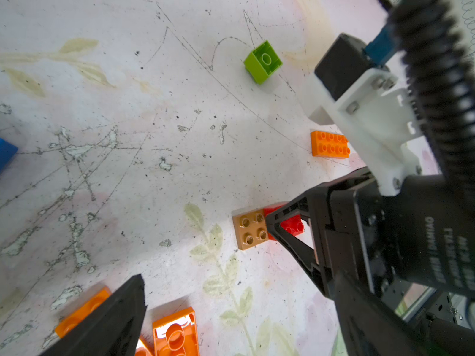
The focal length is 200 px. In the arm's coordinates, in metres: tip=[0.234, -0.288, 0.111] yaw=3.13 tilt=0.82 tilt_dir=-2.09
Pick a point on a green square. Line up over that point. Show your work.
Green square: pixel (262, 61)
Where the gripper would land: (190, 256)
Error right in the image ≈ 0.065 m
Error up in the image ≈ 0.194 m
Image right, in the arm's axes = (cos(yaw), sin(yaw)) = (cos(3.13), sin(3.13)) = (-1.000, 0.012)
Image up, in the arm's axes = (-sin(yaw), cos(yaw)) = (-0.012, -1.000)
Move = error right · image right + error up · image up = 0.065 · (-1.000, 0.012) + 0.194 · (-0.012, -1.000) = (-0.067, -0.193) m
Goal = tip + move = (0.234, -0.288) + (-0.067, -0.193) = (0.167, -0.481) m
Distance to move = √((-0.067)² + (-0.193)²) = 0.204 m
Lined up to begin with (within 0.02 m)? 0.204 ≥ 0.02, so no
